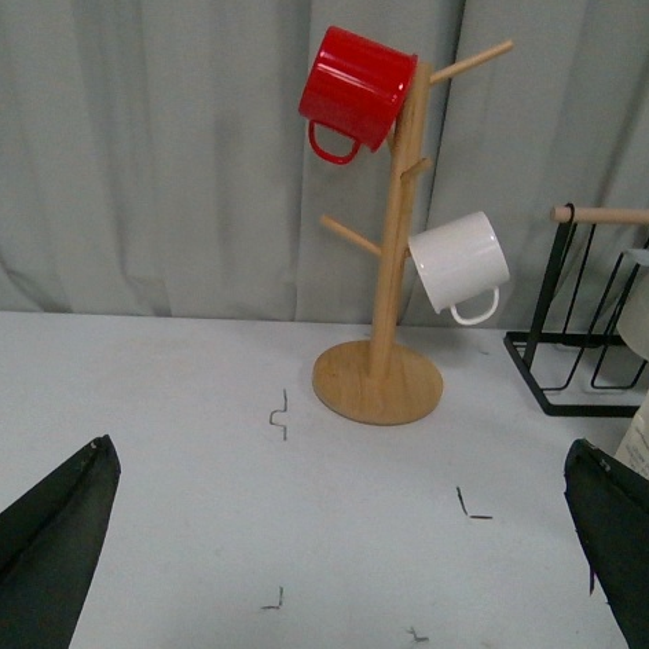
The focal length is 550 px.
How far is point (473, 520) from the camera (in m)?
0.401
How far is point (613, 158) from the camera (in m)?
0.512
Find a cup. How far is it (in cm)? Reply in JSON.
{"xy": [358, 81], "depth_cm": 37.0}
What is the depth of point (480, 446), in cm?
46.9
